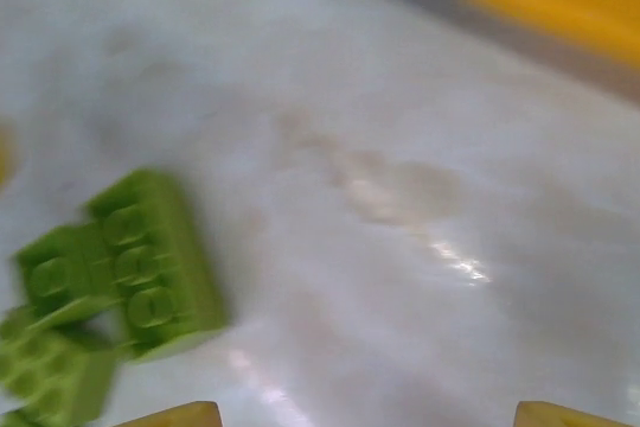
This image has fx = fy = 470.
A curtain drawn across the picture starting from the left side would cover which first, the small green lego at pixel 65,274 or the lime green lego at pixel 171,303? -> the small green lego
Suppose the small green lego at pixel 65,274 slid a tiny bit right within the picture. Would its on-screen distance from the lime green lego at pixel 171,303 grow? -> no
